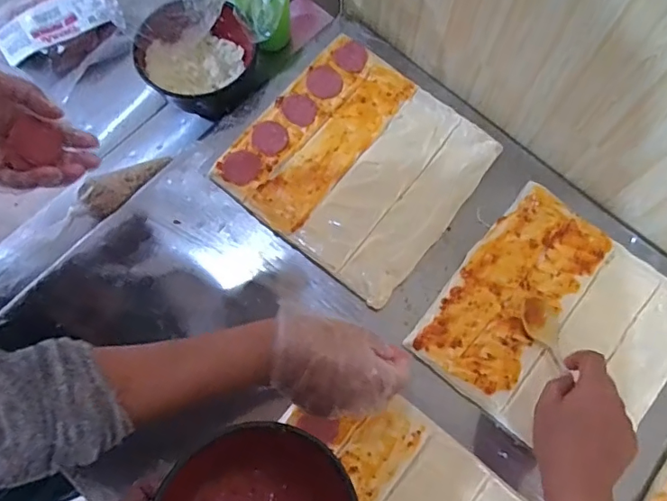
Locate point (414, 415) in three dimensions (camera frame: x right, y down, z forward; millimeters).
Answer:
(82, 167, 509)

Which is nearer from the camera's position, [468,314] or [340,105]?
[468,314]

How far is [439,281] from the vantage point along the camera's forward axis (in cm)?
57.8

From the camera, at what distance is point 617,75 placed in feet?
1.524

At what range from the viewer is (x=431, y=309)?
551mm

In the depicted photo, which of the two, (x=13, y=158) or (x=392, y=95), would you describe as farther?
(x=392, y=95)

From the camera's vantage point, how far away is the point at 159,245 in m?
0.580

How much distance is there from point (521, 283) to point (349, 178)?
0.226 meters

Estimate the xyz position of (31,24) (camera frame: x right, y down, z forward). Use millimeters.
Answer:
(-378, -283, 666)

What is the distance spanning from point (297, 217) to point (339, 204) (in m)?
0.049

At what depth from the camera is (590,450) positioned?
40.1cm

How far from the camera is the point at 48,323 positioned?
55.1cm

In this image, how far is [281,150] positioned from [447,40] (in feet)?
0.753

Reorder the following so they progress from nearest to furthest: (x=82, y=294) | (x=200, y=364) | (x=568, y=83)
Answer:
(x=200, y=364), (x=568, y=83), (x=82, y=294)

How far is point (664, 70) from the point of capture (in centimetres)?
42.8

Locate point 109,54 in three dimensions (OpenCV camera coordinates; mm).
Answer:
(-284, -249, 670)

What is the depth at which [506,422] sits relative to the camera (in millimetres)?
510

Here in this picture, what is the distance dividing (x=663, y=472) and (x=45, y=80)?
83.8cm

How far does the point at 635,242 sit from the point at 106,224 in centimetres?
60.8

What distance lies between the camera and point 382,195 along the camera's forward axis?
0.584 metres

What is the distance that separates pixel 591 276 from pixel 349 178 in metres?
0.293

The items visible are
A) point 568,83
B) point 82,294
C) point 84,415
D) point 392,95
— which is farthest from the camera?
point 392,95

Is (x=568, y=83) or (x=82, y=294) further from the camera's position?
(x=82, y=294)
